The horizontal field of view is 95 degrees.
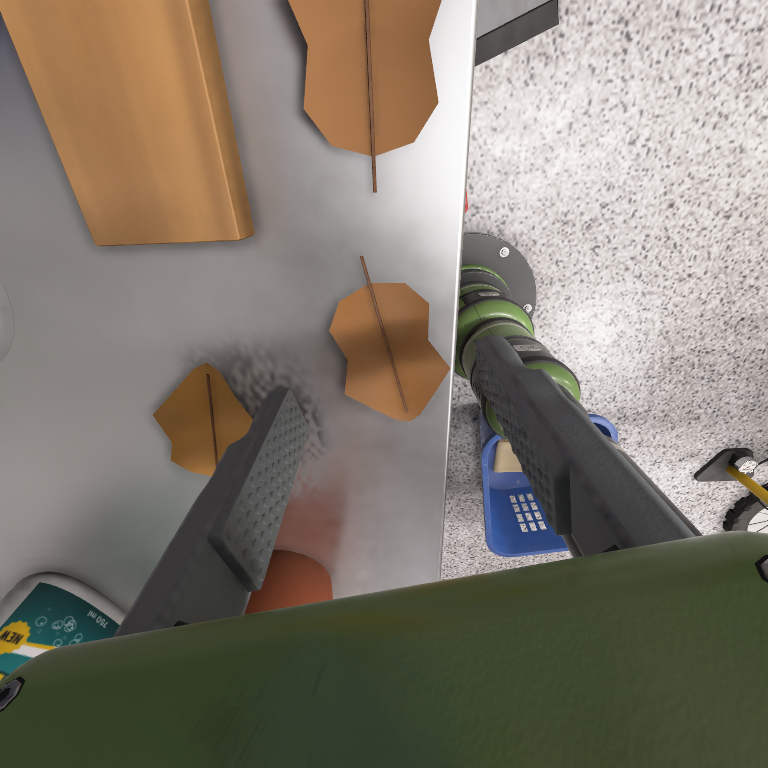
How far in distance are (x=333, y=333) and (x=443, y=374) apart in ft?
0.200

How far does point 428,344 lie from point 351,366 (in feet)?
0.135

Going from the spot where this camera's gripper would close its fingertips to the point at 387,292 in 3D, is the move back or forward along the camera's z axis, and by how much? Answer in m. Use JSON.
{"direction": "forward", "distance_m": 0.025}

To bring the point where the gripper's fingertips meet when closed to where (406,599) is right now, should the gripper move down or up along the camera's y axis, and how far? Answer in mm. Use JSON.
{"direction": "down", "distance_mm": 28}

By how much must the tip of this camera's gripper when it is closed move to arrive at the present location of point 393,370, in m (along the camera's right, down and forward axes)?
(0.004, -0.006, 0.045)

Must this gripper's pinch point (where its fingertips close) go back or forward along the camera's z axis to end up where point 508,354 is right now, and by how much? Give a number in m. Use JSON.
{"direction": "back", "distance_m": 0.032}

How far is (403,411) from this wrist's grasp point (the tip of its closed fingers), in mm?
62

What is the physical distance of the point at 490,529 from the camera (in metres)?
1.191

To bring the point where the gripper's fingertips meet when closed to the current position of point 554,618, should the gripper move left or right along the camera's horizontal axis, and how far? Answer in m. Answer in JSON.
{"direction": "right", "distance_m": 0.017}

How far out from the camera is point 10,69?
0.432 feet

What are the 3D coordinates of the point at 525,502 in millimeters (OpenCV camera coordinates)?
(564, 472, 1401)

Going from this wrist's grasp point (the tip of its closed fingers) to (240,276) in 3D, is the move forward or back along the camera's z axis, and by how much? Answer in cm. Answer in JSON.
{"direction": "forward", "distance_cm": 2.2}

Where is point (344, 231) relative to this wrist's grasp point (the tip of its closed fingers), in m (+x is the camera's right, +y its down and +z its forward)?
(-0.019, -0.068, 0.013)

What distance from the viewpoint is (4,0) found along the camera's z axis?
10.9 centimetres

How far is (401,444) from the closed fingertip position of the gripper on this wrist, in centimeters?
8.3

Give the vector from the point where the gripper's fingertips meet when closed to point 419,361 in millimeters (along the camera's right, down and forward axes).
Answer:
(18, -11, 39)

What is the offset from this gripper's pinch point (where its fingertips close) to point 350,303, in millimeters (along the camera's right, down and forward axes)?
(-17, -38, 27)

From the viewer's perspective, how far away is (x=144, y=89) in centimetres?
11.9

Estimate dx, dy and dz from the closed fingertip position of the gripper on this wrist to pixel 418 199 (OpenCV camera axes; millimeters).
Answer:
(14, -79, 7)

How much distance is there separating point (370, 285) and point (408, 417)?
80 millimetres
